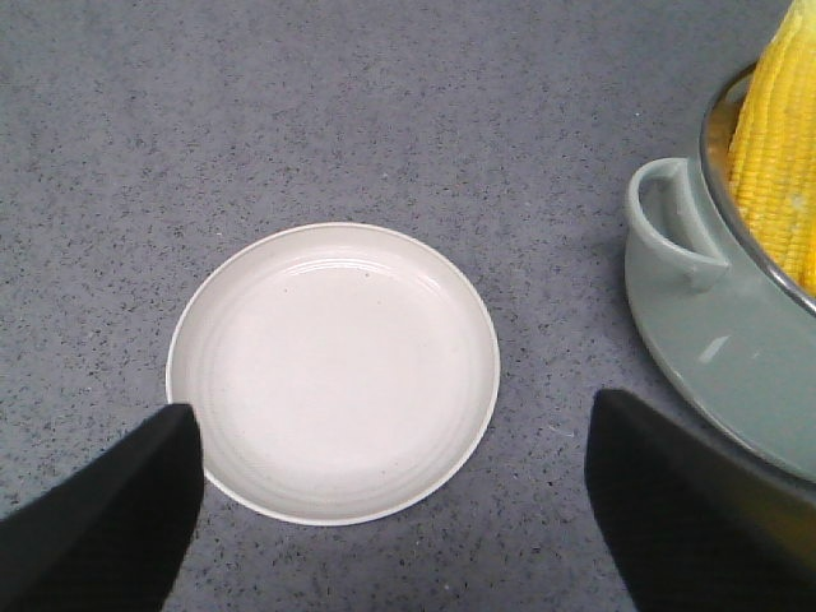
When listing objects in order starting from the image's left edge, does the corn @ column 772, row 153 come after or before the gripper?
after

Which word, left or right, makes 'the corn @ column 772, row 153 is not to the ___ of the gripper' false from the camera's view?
right

